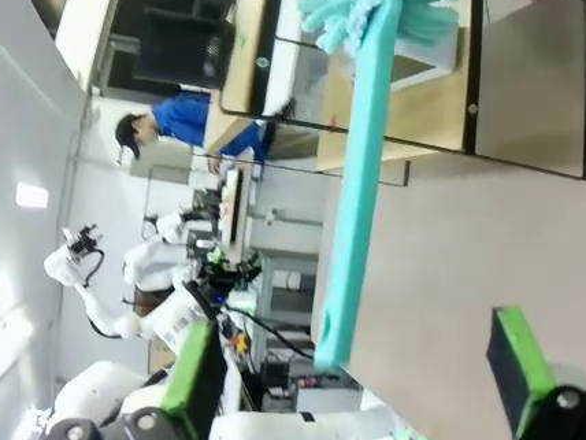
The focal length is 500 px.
**Question:** Looking at this photo, is the point at (17,431) or the duster at (356,165) farther from where the picture was taken?
**Answer:** The point at (17,431)

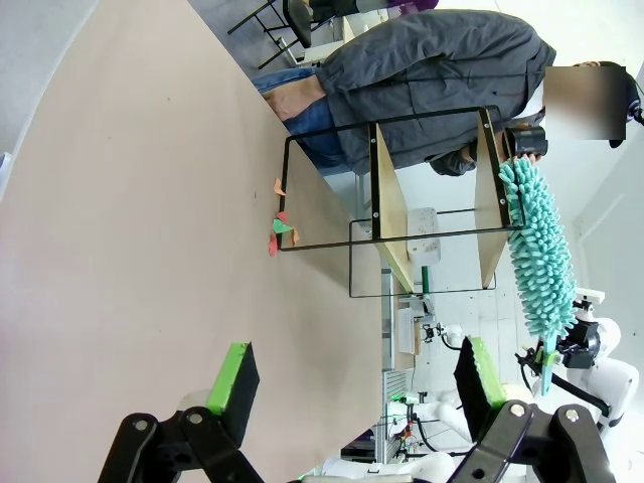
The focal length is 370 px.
**Question:** Looking at this photo, is the point at (270,398) or the point at (31,342) farther from where the picture was taken?
**Answer:** The point at (270,398)

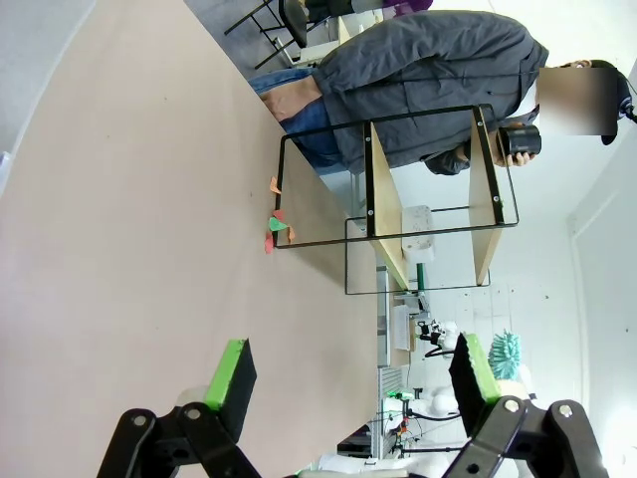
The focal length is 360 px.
**Question:** Looking at this photo, is the point at (372,425) or the point at (176,70) farther from where the picture was taken?
**Answer:** The point at (372,425)

